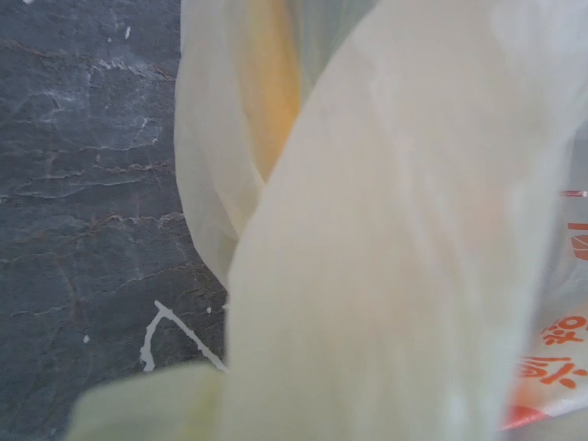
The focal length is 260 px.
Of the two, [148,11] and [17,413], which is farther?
[148,11]

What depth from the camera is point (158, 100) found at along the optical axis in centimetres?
11.6

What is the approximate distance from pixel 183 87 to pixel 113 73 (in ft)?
0.089

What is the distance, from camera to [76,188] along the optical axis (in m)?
0.104

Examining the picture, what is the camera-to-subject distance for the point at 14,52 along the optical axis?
10.0 cm

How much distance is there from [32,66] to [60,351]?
101mm

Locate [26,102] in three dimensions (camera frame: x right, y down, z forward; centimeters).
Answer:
(-10.1, -4.2, 10.0)

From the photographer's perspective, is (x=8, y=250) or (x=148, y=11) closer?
(x=8, y=250)

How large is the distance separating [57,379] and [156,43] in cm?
13.1

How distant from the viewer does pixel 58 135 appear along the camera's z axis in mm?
103

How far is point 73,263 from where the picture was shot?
0.335 feet

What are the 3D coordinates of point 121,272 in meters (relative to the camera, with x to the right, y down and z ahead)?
(-0.068, 0.019, 0.107)

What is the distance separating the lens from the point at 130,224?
0.358 feet

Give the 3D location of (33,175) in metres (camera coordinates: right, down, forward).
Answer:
(-0.097, -0.016, 0.100)

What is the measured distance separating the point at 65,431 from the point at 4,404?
21 mm

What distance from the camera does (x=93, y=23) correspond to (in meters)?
0.109

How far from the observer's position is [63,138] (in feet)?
0.339

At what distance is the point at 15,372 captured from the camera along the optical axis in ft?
0.311

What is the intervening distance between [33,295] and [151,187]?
0.053 metres

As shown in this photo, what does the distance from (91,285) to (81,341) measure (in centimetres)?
1.9
